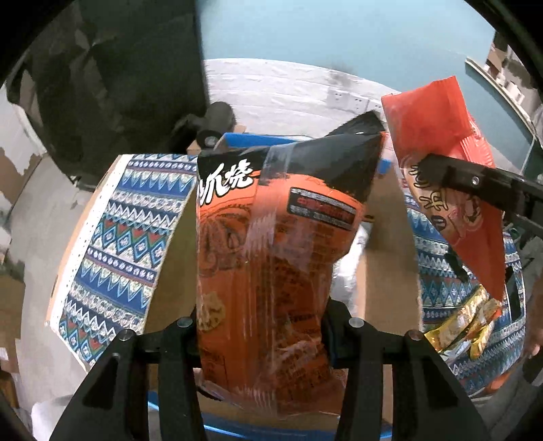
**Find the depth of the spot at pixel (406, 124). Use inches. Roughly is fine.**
About 4 in.

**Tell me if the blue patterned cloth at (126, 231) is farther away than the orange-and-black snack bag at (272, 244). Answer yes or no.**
Yes.

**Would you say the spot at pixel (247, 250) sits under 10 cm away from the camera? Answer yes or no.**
Yes.

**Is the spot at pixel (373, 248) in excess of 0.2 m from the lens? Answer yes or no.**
Yes.

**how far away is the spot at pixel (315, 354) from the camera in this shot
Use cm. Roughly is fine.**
About 7 cm.

